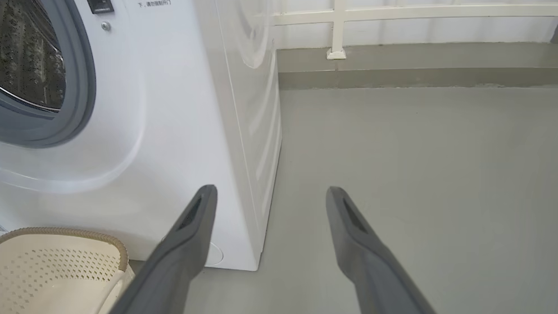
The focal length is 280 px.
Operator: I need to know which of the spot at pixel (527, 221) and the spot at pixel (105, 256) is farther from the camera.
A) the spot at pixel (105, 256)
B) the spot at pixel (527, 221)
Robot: B
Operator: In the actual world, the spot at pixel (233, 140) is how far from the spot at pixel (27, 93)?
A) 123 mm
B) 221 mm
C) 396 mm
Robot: C
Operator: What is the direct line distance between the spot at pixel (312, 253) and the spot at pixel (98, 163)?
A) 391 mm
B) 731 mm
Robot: A
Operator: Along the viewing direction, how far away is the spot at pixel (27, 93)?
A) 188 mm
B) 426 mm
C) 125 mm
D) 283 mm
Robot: B
